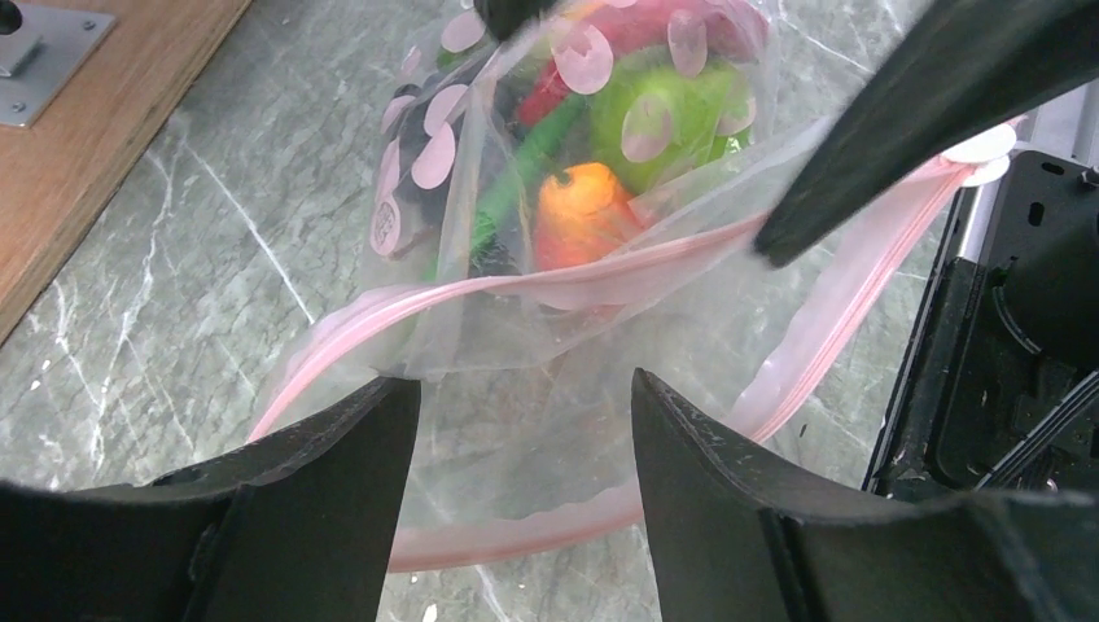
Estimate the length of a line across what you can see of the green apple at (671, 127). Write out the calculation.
Actual size: about 4.8 cm
Edge pixels: (671, 65), (671, 178)
Size in the image = 178 - 65 = 113 px
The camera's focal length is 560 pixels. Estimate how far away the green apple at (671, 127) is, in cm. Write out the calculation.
Distance from the camera = focal length * actual size / size in the image = 560 * 4.8 / 113 = 23.8 cm
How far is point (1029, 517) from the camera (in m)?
0.03
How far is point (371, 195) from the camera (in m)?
0.32
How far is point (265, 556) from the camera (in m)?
0.07
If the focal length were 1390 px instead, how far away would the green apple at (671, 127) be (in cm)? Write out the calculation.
Distance from the camera = focal length * actual size / size in the image = 1390 * 4.8 / 113 = 59.0 cm
